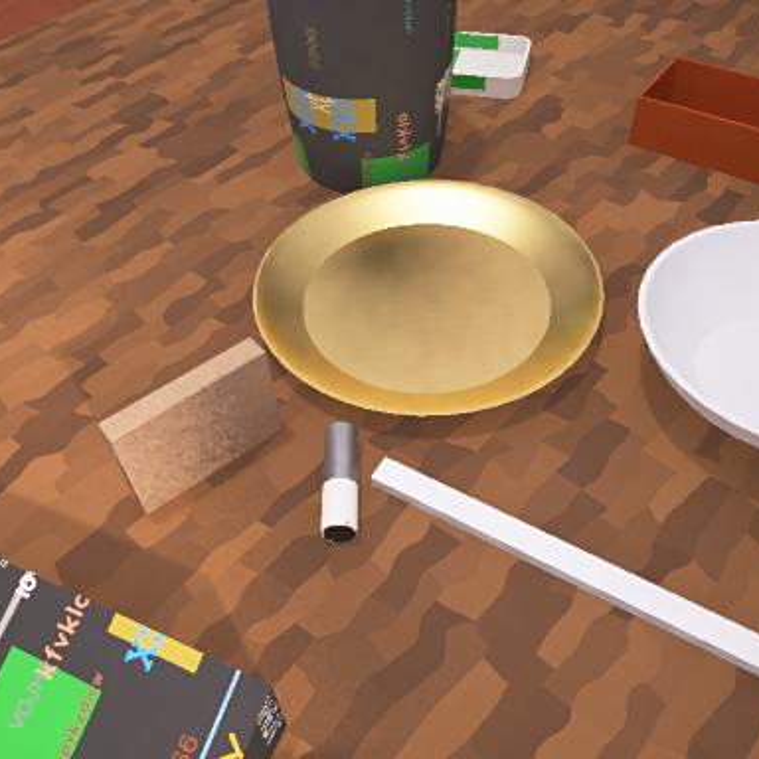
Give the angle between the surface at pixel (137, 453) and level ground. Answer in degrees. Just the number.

90

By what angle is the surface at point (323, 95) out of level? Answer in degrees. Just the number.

87

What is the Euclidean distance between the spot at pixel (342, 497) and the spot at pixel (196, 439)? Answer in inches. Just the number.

2.5

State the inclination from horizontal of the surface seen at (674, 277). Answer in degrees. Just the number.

59

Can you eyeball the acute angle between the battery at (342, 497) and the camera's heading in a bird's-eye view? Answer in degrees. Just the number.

2

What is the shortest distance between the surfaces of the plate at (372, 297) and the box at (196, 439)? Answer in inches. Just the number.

0.7

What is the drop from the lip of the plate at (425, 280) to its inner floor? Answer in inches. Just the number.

0.5

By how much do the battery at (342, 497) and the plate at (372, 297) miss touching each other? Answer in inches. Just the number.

0.3

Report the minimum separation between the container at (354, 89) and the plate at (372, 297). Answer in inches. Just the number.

0.4

